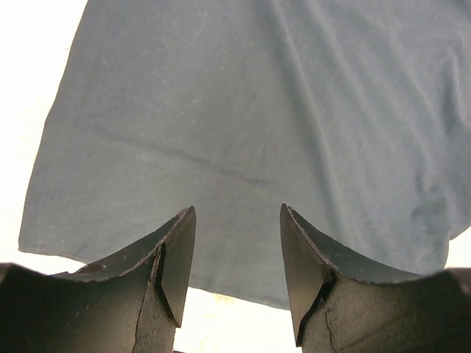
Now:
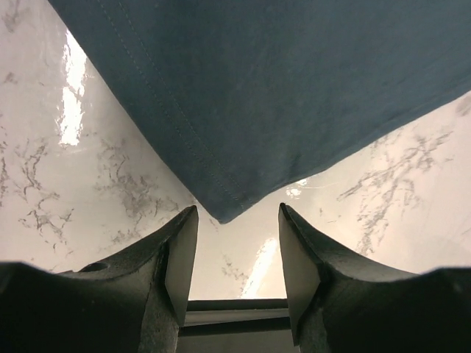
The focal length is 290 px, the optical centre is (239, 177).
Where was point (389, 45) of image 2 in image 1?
hidden
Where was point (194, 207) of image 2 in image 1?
moved
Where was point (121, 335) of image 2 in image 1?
on the gripper
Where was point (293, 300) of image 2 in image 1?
on the gripper
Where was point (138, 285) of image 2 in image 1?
on the gripper
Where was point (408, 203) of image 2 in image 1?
hidden
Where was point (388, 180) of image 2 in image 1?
hidden
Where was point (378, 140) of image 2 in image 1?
hidden
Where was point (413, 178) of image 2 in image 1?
hidden
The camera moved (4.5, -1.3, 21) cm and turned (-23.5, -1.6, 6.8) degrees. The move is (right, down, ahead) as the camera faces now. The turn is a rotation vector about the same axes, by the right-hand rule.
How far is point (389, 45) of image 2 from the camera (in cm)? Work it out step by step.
In image 1: hidden, so can't triangulate
Depth ≈ 14.4 cm
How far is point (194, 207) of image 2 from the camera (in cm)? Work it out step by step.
In image 1: it moved, so can't triangulate
Depth ≈ 14.6 cm
